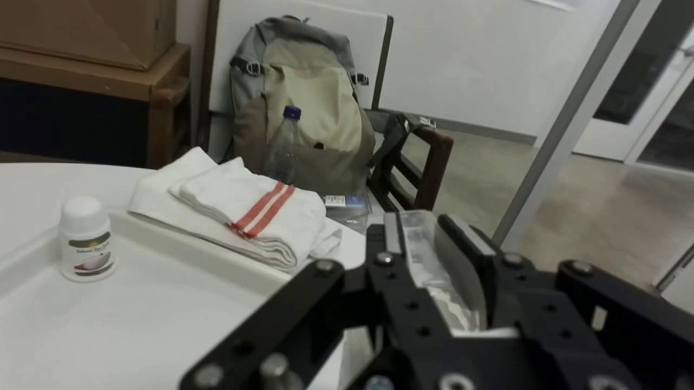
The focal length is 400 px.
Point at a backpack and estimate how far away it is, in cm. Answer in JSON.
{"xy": [293, 63], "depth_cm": 88.6}
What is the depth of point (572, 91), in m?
1.252
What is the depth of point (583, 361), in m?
0.078
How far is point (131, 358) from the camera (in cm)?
31.3
